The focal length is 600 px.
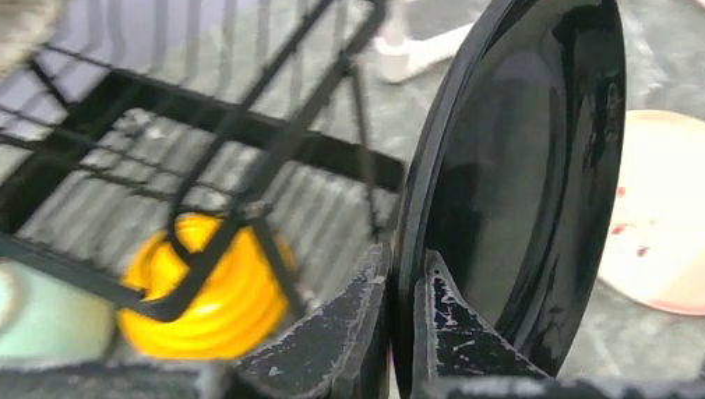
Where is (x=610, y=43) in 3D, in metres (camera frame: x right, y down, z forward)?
(0.087, -0.053, 0.193)

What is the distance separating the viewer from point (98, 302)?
0.460 meters

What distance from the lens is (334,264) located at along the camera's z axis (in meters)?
0.504

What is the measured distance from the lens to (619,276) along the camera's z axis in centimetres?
47.2

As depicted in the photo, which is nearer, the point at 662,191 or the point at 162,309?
the point at 162,309

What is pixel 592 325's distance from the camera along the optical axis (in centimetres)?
45.4

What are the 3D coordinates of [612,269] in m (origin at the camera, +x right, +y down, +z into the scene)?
(0.215, 0.059, 0.476)

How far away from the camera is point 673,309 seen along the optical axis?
1.483 ft

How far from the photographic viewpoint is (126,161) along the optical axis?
1.899 ft

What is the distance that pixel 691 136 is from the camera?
54.1 cm

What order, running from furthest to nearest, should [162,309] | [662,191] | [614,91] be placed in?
[662,191] → [162,309] → [614,91]

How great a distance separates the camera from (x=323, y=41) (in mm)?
652

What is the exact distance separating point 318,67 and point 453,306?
553 millimetres

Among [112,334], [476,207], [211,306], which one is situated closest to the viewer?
[476,207]

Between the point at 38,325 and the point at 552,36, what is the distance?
0.383 metres

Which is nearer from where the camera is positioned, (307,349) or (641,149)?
(307,349)

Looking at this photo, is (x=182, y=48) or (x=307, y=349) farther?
(x=182, y=48)

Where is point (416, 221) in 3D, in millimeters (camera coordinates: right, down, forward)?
(13, 4, 117)

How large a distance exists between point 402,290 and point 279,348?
0.107ft

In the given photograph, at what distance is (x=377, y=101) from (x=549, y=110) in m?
0.412

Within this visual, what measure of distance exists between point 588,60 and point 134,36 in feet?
1.782

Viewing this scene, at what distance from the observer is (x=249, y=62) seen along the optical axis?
64.4cm

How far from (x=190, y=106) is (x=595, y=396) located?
1.773 ft
